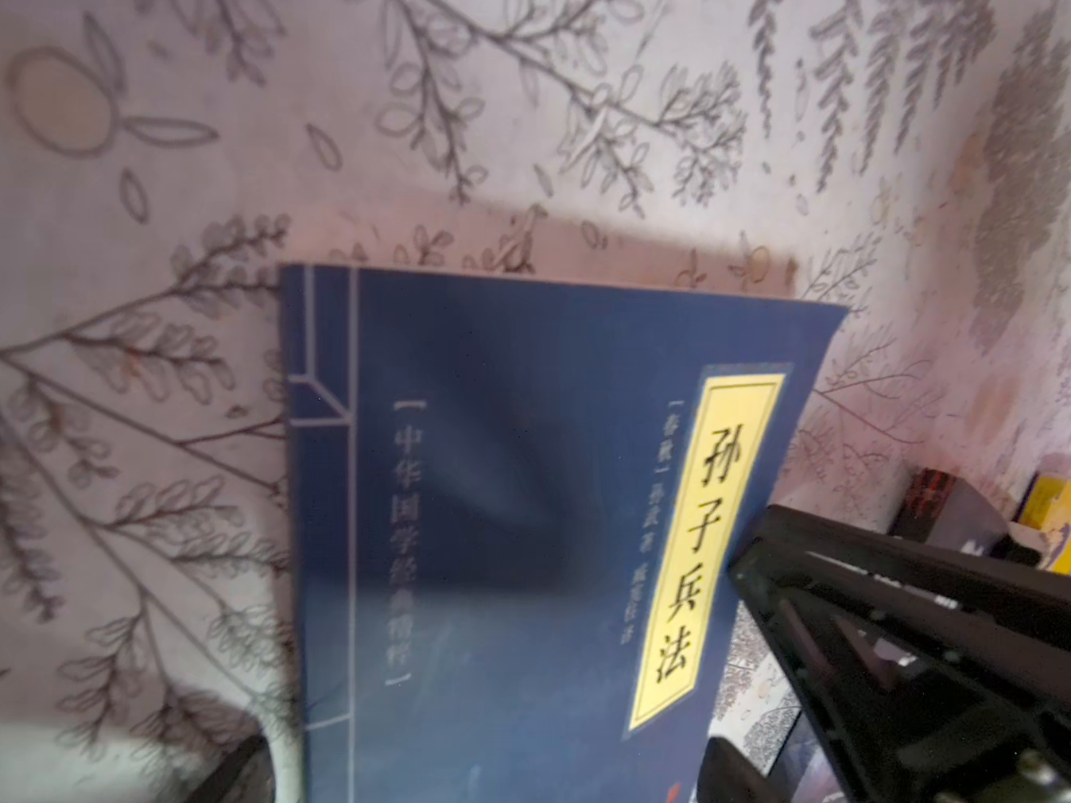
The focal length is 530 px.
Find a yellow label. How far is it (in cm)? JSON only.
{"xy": [735, 408], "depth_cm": 13.2}
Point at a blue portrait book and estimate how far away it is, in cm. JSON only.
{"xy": [539, 438], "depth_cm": 10.1}
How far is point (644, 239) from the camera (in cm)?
10.6
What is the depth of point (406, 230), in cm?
7.9
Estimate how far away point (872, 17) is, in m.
0.12
